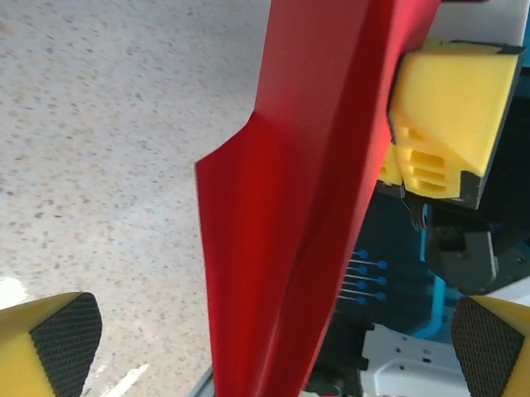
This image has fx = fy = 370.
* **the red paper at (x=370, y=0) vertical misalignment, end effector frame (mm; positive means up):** 71
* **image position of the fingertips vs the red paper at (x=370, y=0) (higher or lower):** lower
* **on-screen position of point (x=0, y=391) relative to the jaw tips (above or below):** below
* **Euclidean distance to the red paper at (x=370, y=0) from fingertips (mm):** 77
